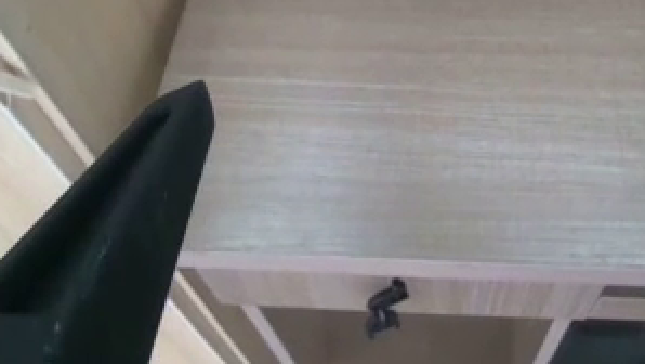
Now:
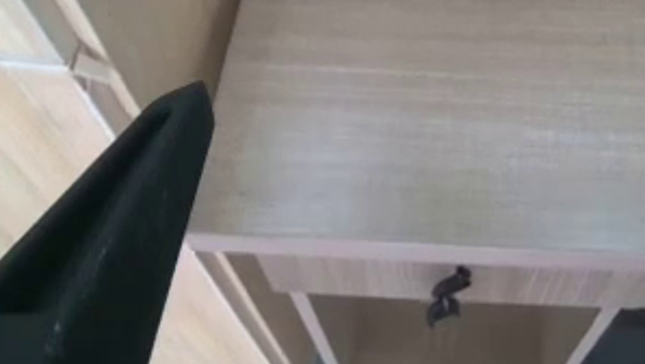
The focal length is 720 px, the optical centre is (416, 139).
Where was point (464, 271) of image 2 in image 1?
[399, 284]
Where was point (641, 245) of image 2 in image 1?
[573, 257]
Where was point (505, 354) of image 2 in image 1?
[475, 363]
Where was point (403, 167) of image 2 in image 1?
[337, 180]
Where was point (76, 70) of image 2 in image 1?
out of view
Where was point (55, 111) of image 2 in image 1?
out of view
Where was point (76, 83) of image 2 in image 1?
out of view
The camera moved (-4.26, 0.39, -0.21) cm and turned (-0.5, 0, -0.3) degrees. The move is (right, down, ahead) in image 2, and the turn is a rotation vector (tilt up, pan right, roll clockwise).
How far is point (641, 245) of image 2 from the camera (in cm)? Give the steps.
Match in image 1: (573, 257)
Lens distortion: small
Corrected for the turn = (573, 257) rotated by (0.5, 0, 0.3) degrees = (572, 251)
Parallax in x = 572 - 641 = -69 px
Pixels from centre = 572 - 416 = 156 px
Depth = (focal length × move right - pixels from centre × move ahead) / parallax = (720 × (-4.26) - 156 × (-0.21)) / (-69) = (-3067.2 - (-32.76)) / (-69) = -3034.44 / (-69) = 44.0 cm
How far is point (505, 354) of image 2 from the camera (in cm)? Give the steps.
Match in image 1: (475, 363)
Lens distortion: small
Corrected for the turn = (475, 363) rotated by (0.5, 0, 0.3) degrees = (474, 356)
Parallax in x = 474 - 505 = -31 px
Pixels from centre = 474 - 416 = 58 px
Depth = (focal length × move right - pixels from centre × move ahead) / parallax = (720 × (-4.26) - 58 × (-0.21)) / (-31) = (-3067.2 - (-12.18)) / (-31) = -3055.02 / (-31) = 98.5 cm
